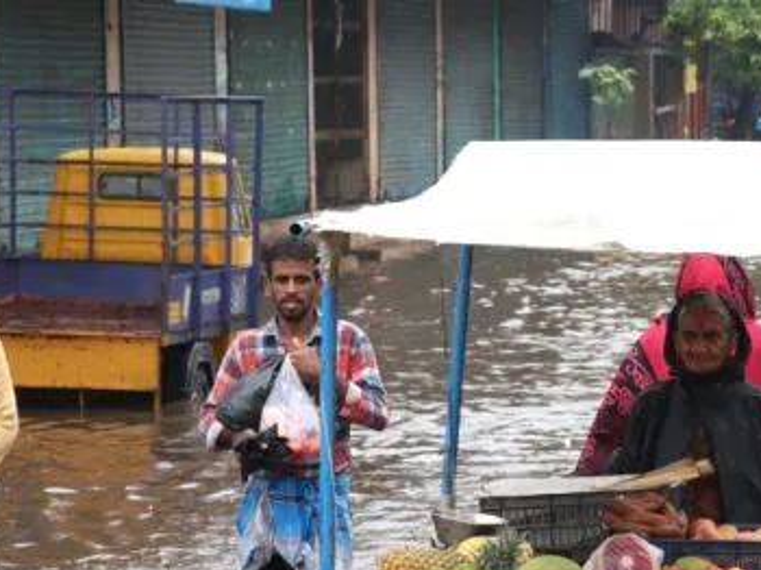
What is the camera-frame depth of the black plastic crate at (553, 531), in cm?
627.3
